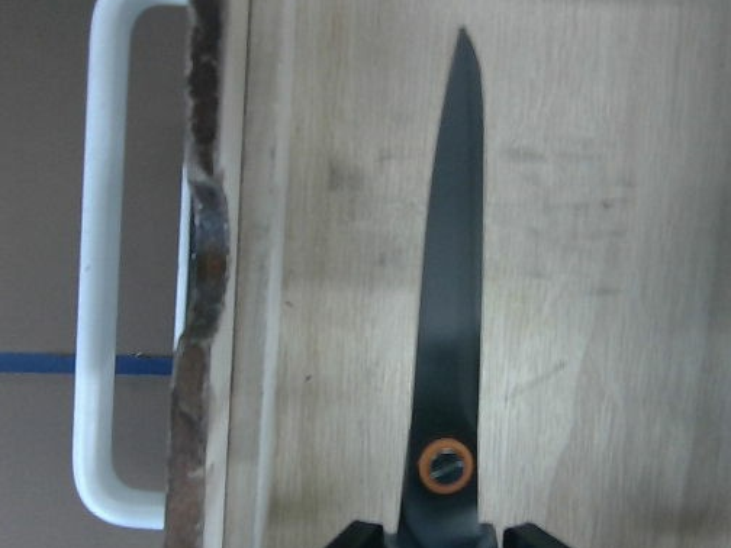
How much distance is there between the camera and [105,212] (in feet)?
0.665

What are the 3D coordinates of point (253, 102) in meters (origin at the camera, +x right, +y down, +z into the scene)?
(-0.033, -0.050, 0.198)

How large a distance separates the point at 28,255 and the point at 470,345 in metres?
0.267

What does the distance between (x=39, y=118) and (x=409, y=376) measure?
0.738 feet

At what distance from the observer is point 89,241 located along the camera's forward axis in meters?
0.201

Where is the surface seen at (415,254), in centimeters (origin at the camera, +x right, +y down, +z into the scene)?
(1.8, -0.7, 24.1)

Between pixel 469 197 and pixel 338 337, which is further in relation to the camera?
pixel 338 337

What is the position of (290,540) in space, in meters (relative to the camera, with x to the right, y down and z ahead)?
(-0.027, 0.097, 0.241)

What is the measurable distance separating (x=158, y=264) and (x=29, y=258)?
60 mm

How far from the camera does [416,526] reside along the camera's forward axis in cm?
13.3

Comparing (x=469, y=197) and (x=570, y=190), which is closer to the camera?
(x=469, y=197)

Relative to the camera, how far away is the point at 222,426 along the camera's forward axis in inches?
7.28

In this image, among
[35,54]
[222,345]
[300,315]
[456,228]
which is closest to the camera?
[456,228]

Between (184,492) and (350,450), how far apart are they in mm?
79

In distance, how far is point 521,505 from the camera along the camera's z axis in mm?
246

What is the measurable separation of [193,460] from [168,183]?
0.650ft

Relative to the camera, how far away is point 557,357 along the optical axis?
0.244 metres

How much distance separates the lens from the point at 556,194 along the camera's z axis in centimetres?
24.2

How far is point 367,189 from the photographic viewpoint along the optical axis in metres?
0.241

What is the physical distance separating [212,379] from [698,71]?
20.1cm

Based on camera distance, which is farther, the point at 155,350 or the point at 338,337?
the point at 155,350

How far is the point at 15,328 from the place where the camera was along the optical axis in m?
0.333

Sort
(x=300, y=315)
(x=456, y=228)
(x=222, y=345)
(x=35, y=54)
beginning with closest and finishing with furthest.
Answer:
1. (x=456, y=228)
2. (x=222, y=345)
3. (x=300, y=315)
4. (x=35, y=54)
